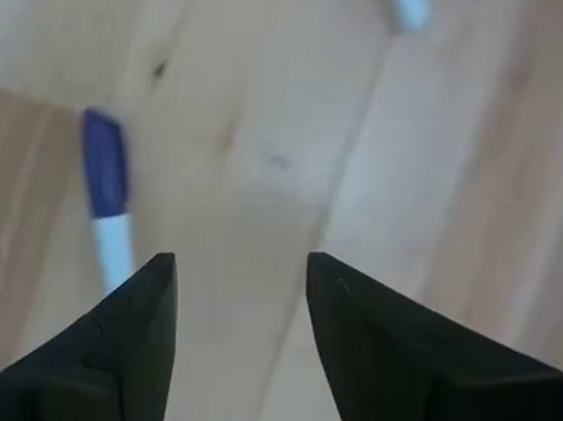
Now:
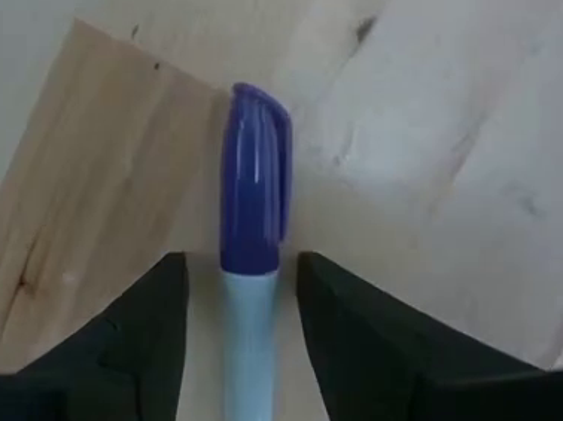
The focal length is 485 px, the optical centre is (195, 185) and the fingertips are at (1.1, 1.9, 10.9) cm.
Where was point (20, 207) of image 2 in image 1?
out of view
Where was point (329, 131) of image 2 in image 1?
[148, 137]
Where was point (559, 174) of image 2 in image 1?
[289, 141]
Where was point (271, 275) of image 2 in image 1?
[120, 217]
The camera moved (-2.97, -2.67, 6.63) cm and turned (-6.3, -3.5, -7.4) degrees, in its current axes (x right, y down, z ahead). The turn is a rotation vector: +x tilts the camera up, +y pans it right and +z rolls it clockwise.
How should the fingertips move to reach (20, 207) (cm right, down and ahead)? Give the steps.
Match in image 1: out of view, so can't triangulate
Depth ≈ 10.3 cm
Right of the camera = (x − centre x) × depth ÷ focal length = (20 − 195) × 10.3 ÷ 485 = -3.7 cm
Down from the camera = (y − centre y) × depth ÷ focal length = (207 − 185) × 10.3 ÷ 485 = 0.5 cm
Offset = (right, down, depth) − fingertips = (-3.7, 0.5, 10.3) − (1.1, 1.9, 10.9) = (-4.8, -1.4, -0.6) cm
Between the fingers? maybe
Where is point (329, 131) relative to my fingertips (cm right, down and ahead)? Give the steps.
Match in image 1: (148, 137)
Lens distortion: small
Corrected for the turn = (148, 137) rotated by (6.3, 3.5, 7.4) degrees = (187, 79)
Shift in x = 187 − 329 = -142 px
Pixels from centre = 187 − 195 = -8 px
Depth = (focal length × move right − pixels from centre × move ahead) ÷ shift = (485 × (-2.97) − (-8) × 6.63) ÷ (-142) = (-1440.45 − (-53.04)) ÷ (-142) = -1387.41 ÷ (-142) = 9.8 cm
Right of the camera = (x − centre x) × depth ÷ focal length = (329 − 195) × 9.8 ÷ 485 = 2.7 cm
Down from the camera = (y − centre y) × depth ÷ focal length = (131 − 185) × 9.8 ÷ 485 = -1.1 cm
Offset = (right, down, depth) − fingertips = (2.7, -1.1, 9.8) − (1.1, 1.9, 10.9) = (1.6, -3.0, -1.1) cm
Between the fingers? no
